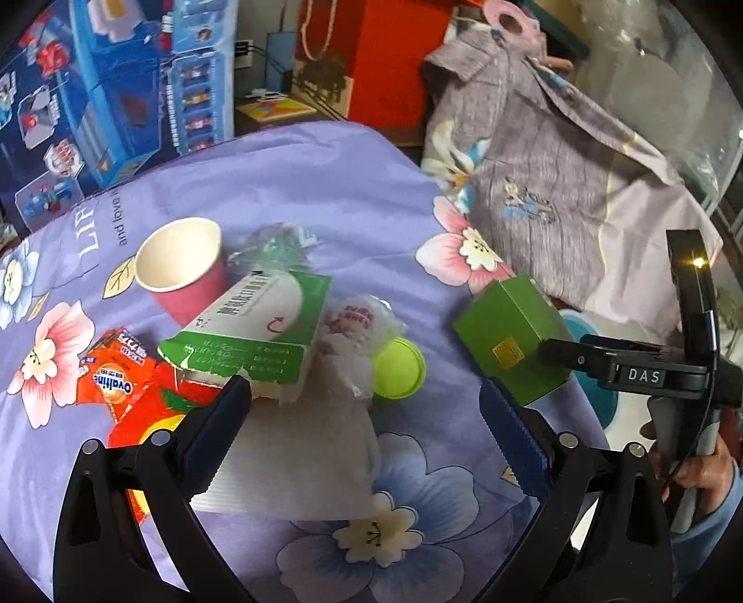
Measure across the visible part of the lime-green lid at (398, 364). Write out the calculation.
Physical span ~ 5.4 cm
Edge pixels: (397, 337), (401, 398)
Span in pixels = sqrt((401 - 397)**2 + (398 - 337)**2) = 61 px
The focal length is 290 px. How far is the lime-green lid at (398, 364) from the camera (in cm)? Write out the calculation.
Depth = focal length * physical span / span in pixels = 290 * 5.4 / 61 = 25.7 cm
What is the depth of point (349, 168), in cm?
37.3
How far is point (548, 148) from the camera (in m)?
0.509
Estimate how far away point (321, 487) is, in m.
0.130
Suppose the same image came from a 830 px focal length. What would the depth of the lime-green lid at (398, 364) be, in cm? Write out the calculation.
Depth = focal length * physical span / span in pixels = 830 * 5.4 / 61 = 73.5 cm
